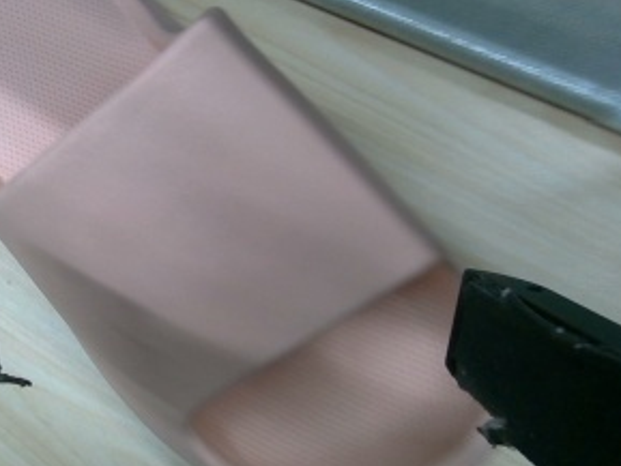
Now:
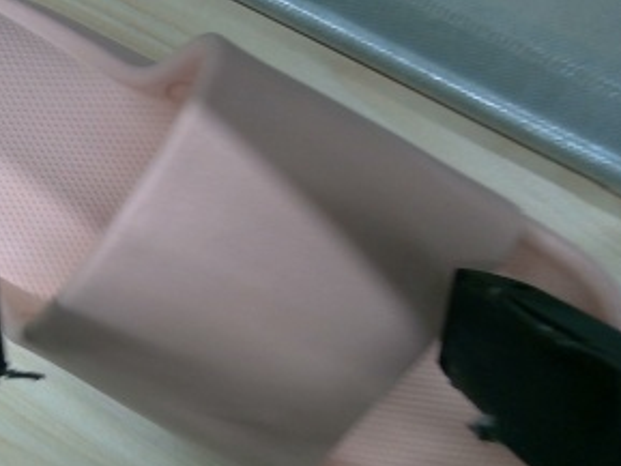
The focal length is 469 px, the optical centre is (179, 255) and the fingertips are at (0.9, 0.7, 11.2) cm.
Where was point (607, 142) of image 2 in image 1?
[587, 74]
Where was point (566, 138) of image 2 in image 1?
[546, 73]
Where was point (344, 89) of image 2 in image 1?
[342, 47]
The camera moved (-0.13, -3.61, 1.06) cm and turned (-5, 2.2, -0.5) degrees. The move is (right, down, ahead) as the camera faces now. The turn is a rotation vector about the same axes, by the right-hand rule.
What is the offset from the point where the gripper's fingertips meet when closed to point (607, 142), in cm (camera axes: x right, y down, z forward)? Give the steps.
Match in image 1: (587, 74)
Lens distortion: small
With the camera's turn undone = (587, 74) rotated by (5, -2.2, 0.5) degrees = (573, 36)
Parallax in y = 36 - 142 = -106 px
Pixels from centre = 36 - 255 = -219 px
Depth = (focal length * move down - pixels from centre * move ahead) / parallax = (469 * (-3.61) - (-219) * 1.06) / (-106) = (-1693.09 - (-232.14)) / (-106) = -1460.95 / (-106) = 13.8 cm
Right of the camera = (x - centre x) * depth / focal length = (607 - 179) * 13.8 / 469 = 12.6 cm
Down from the camera = (y - centre y) * depth / focal length = (142 - 255) * 13.8 / 469 = -3.3 cm
From the fingertips = (right, down, depth) - fingertips = (12.6, -3.3, 13.8) - (0.9, 0.7, 11.2) = (11.7, -4.0, 2.6) cm
Between the fingers? no
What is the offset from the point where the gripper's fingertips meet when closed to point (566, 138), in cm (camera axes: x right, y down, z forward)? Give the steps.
Match in image 1: (546, 73)
Lens distortion: small
With the camera's turn undone = (546, 73) rotated by (5, -2.2, 0.5) degrees = (533, 34)
Parallax in y = 34 - 138 = -104 px
Pixels from centre = 34 - 255 = -221 px
Depth = (focal length * move down - pixels from centre * move ahead) / parallax = (469 * (-3.61) - (-221) * 1.06) / (-104) = (-1693.09 - (-234.26)) / (-104) = -1458.83 / (-104) = 14.0 cm
Right of the camera = (x - centre x) * depth / focal length = (566 - 179) * 14.0 / 469 = 11.6 cm
Down from the camera = (y - centre y) * depth / focal length = (138 - 255) * 14.0 / 469 = -3.5 cm
From the fingertips = (right, down, depth) - fingertips = (11.6, -3.5, 14.0) - (0.9, 0.7, 11.2) = (10.7, -4.2, 2.8) cm
Between the fingers? no
